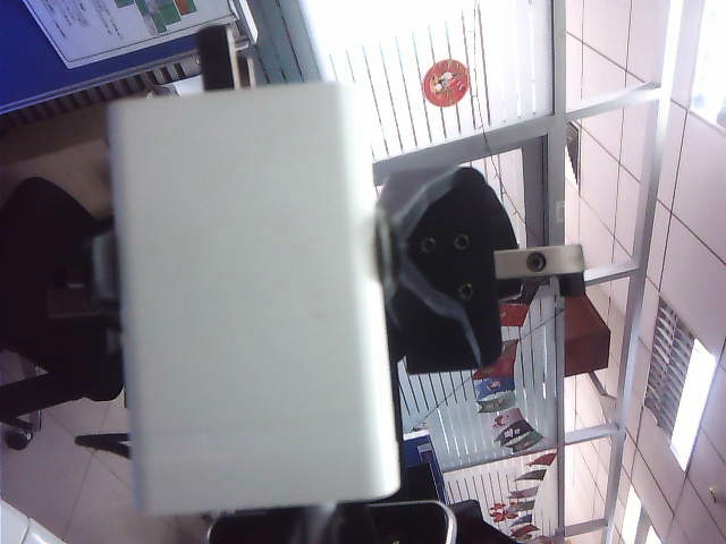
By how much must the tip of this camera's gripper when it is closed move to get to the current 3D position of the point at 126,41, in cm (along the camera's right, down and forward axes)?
(-24.8, -28.0, 44.5)

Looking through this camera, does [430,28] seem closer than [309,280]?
No

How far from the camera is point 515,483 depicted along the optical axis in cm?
295.5

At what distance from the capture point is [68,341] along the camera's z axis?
1150 mm

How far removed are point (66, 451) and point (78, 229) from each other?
29.04 inches

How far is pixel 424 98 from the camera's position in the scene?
1.75 meters

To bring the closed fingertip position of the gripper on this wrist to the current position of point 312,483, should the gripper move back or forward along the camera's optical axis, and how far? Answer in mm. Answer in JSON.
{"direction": "back", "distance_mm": 20}

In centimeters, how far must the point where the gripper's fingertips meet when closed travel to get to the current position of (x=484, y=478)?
308.4

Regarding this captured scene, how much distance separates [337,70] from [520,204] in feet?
2.83

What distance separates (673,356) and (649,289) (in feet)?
1.12

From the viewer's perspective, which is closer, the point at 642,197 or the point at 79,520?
the point at 79,520

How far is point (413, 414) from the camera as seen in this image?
2.57 metres

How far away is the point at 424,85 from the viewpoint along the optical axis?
5.657 feet

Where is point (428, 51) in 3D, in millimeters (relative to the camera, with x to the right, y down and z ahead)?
(178, -713, 1665)

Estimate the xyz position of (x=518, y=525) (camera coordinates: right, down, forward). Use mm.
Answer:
(897, 1552, 3185)

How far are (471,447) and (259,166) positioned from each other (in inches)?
113.40

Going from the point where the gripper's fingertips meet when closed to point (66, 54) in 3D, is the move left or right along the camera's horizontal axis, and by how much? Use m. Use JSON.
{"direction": "left", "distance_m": 0.310}

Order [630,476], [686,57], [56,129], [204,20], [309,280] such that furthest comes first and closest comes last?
1. [630,476]
2. [686,57]
3. [56,129]
4. [204,20]
5. [309,280]

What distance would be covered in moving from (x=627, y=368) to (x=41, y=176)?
8.489 ft

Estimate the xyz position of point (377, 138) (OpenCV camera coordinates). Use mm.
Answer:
(15, -471, 1806)

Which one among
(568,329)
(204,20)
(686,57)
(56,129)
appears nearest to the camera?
(204,20)

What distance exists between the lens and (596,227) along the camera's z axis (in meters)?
2.96

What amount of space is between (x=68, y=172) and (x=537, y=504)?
2.98m

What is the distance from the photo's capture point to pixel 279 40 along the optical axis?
159.0cm

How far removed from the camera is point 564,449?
280.7cm

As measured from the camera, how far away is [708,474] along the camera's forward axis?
8.038ft

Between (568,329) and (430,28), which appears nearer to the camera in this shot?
(430,28)
